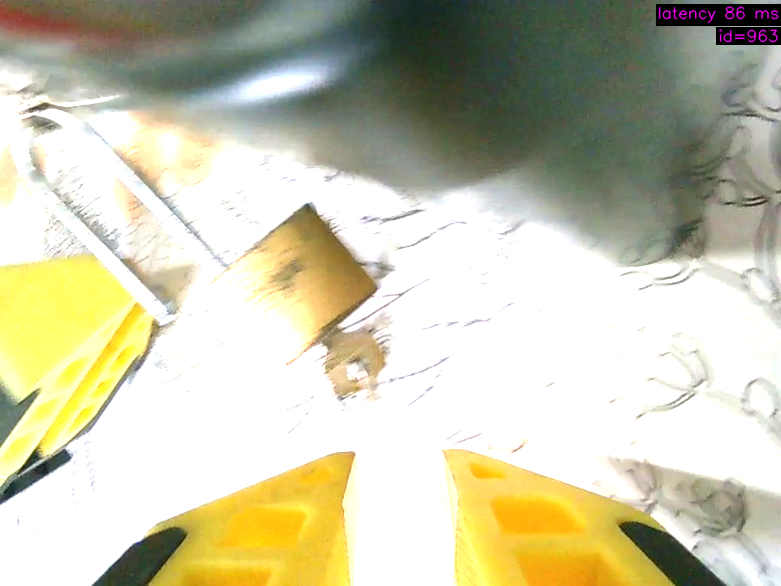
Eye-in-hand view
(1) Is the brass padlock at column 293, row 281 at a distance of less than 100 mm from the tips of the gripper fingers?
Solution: Yes
